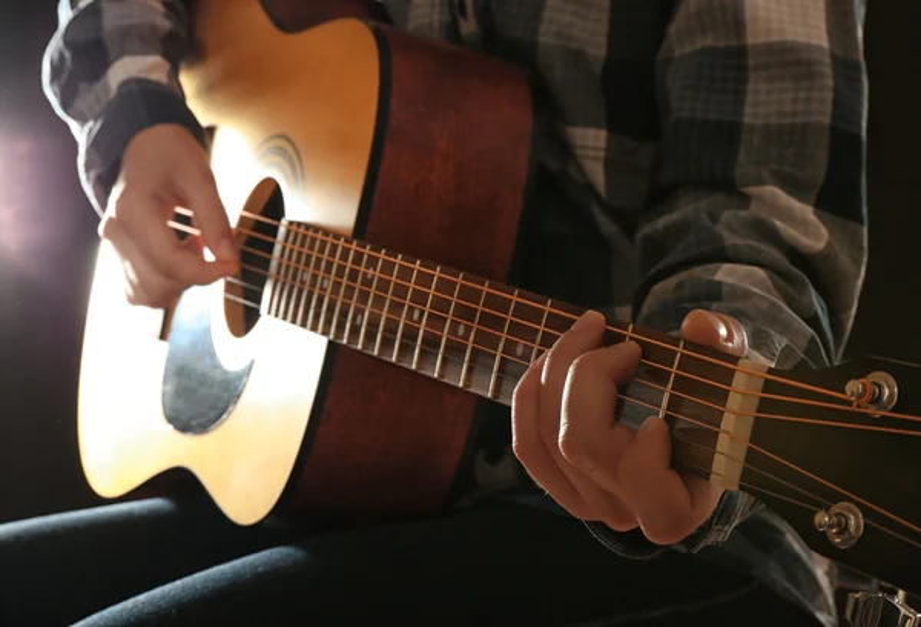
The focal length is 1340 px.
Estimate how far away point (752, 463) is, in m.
0.654
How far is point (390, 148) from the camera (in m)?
0.893
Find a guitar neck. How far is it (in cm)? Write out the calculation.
Position in the image: (482, 334)
Endpoints: (270, 269), (736, 403)
Span in the image = sqrt((736 - 270)^2 + (403 - 269)^2) = 485 px
Physical span ≈ 29.0 cm
Depth = focal length * physical span / span in the image = 1340 * 29.0 / 485 = 80.1 cm
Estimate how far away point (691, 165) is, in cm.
84.6
